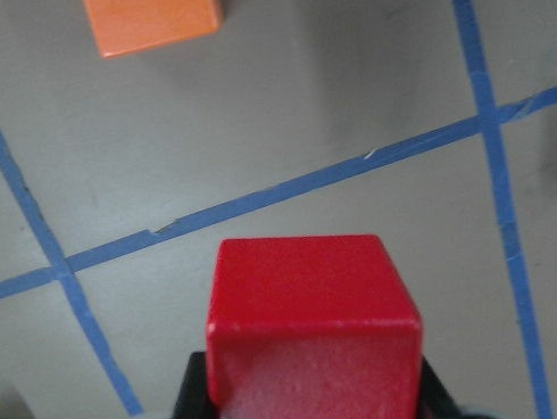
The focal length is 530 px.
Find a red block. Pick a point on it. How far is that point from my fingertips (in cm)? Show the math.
Where the fingertips would meet: at (304, 379), depth ≈ 16.0 cm
Red block: at (315, 330), depth ≈ 11.8 cm
Ahead = object depth - fingertip depth = 11.8 - 16.0 = -4.2 cm
Right of the fingertips ≈ -0.1 cm
Down from the fingertips ≈ -2.6 cm
Total distance = √(ahead² + right² + down²) = √((-4.2)² + (-0.1)² + (-2.6)²) = 4.9 cm
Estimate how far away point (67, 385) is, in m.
0.323
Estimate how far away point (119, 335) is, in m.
0.312
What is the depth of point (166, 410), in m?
0.332
